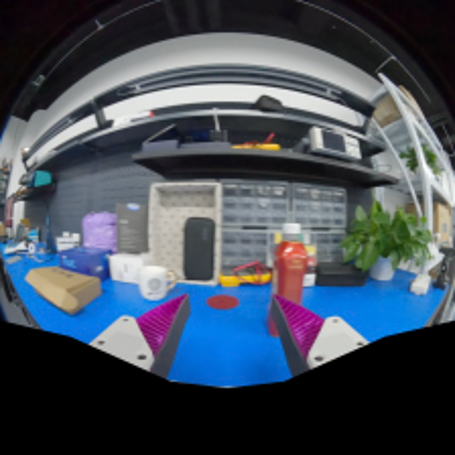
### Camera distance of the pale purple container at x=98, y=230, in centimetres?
Approximately 61.1 cm

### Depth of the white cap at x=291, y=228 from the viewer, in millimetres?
Approximately 297 mm

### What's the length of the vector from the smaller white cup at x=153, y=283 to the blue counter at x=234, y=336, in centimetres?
Approximately 25.4 cm

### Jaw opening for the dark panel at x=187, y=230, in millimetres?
Approximately 107 mm

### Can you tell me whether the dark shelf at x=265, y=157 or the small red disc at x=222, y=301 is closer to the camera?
The small red disc

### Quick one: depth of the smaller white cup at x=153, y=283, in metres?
Approximately 0.425 m

